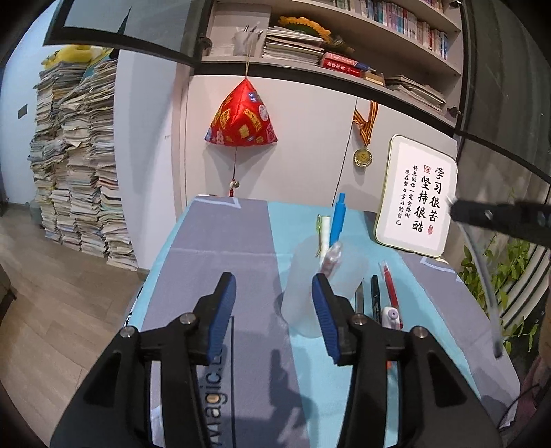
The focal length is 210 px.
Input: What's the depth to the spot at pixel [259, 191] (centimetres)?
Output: 69.6 centimetres
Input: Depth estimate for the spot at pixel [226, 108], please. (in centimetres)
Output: 44.9 centimetres
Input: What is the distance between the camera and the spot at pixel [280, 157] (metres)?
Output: 0.637 metres
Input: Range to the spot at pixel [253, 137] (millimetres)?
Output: 516 millimetres
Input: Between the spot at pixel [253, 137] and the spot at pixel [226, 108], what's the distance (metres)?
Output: 0.107 metres
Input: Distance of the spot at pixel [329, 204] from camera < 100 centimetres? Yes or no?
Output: yes
